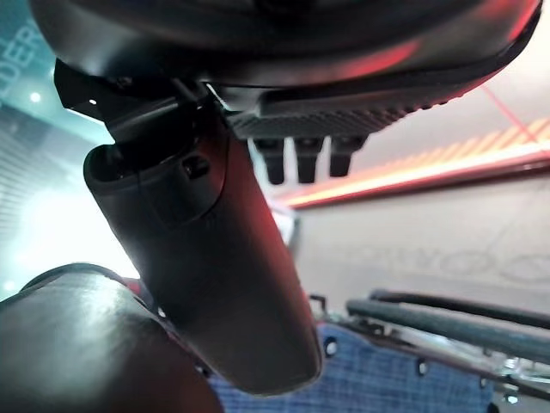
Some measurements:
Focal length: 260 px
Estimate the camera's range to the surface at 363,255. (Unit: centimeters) Depth: 105.8 cm.
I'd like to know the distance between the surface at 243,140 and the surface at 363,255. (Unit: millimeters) My estimate is 1070 mm.
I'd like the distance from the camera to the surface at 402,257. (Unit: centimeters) Approximately 89.5 cm.
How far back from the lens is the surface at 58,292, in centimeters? The surface at 58,292 sits about 8.7 cm away.
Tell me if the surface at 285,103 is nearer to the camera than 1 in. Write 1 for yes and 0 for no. 0
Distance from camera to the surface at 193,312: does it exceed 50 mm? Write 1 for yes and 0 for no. 1
